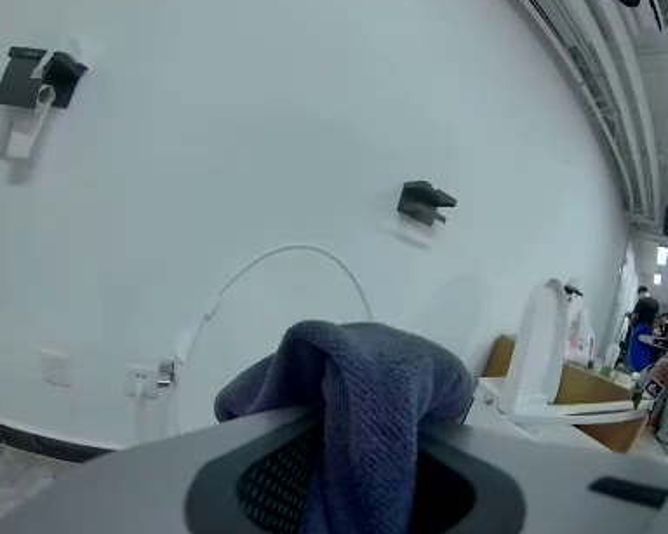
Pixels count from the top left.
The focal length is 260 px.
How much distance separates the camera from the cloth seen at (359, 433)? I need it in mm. 67 millimeters.
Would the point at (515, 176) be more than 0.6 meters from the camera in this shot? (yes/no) Yes.
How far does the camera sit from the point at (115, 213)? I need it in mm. 512 millimeters.
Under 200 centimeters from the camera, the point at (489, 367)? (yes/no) Yes.
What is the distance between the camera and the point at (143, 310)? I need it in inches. 22 inches.
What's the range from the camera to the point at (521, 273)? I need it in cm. 126 centimeters.
